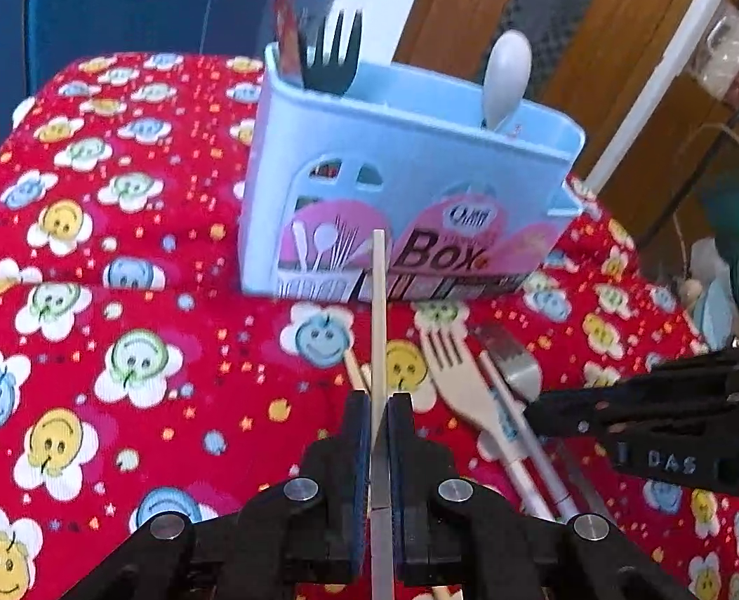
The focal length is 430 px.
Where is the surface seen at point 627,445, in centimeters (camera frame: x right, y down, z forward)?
(9.0, 5.2, 12.6)

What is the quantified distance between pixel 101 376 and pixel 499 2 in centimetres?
154.6

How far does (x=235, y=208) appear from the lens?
9.84 inches

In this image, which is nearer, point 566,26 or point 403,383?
point 403,383

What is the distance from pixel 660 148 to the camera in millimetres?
1064

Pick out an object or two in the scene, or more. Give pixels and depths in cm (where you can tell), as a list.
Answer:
- pale chopstick (379, 302)
- red smiley cloth (76, 372): 15.5 cm
- black fork (333, 53)
- light blue chopstick box (407, 177): 17.6 cm
- white spoon (506, 74): 20.3 cm
- blue cabinet (41, 8)

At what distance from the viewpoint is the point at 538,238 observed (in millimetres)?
236

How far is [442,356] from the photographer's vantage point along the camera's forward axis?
0.21 m

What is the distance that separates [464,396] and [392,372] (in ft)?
0.12

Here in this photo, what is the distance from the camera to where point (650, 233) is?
2.022 feet

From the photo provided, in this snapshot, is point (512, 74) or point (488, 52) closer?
point (512, 74)

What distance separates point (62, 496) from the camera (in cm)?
12.1

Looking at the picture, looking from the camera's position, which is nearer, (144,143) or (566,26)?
(144,143)

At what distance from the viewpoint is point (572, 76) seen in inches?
49.81

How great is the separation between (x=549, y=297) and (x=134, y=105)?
35.4cm

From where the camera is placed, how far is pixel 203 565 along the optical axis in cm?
6.4

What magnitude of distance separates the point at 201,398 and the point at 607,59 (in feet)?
5.28

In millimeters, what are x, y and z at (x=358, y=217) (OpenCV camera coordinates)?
(-5, -36, 186)
